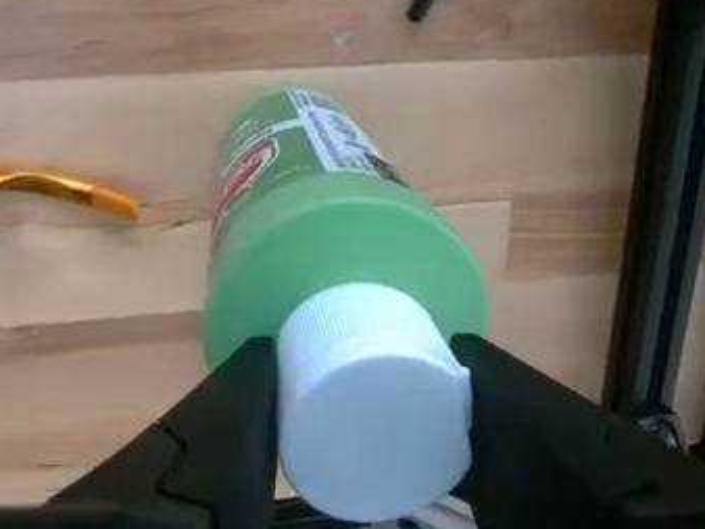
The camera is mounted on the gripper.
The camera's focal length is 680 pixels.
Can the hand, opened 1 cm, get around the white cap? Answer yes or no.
no
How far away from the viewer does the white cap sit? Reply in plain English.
It's about 8.3 cm away.
